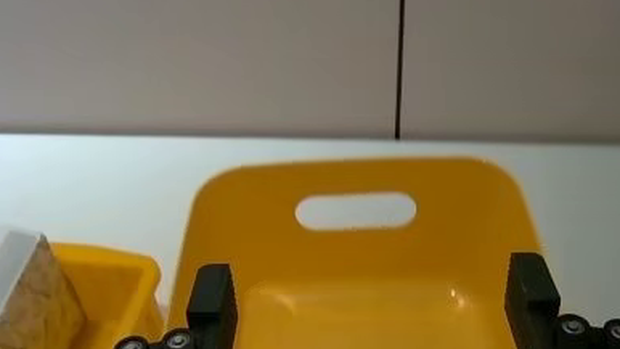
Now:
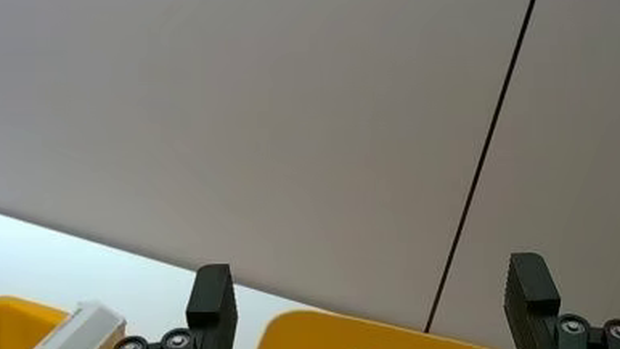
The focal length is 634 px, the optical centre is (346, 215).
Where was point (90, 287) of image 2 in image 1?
[29, 186]
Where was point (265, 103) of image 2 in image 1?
out of view
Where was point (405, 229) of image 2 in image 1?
[338, 31]
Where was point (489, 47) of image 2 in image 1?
out of view
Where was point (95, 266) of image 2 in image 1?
[28, 161]
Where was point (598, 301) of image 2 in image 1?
[567, 55]
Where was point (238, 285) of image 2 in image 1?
[184, 138]
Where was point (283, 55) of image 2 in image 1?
out of view
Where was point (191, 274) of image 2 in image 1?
[132, 140]
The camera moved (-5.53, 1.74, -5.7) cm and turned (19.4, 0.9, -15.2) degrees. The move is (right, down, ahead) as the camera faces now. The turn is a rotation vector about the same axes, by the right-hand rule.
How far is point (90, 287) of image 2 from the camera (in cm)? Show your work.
In image 1: (29, 186)
Lens distortion: small
Corrected for the turn = (29, 186) rotated by (-19.4, -0.9, 15.2) degrees = (0, 316)
Disparity in x = 0 − 90 = -90 px
Pixels from centre = 0 − 346 = -346 px
Depth = (focal length × move right − pixels from centre × move ahead) ÷ disparity = (634 × (-5.53) − (-346) × (-5.7)) ÷ (-90) = (-3506.02 − 1972.2) ÷ (-90) = -5478.22 ÷ (-90) = 60.9 cm
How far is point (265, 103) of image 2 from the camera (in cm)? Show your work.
In image 1: out of view, so can't triangulate
Estimated depth ≈ 58.2 cm
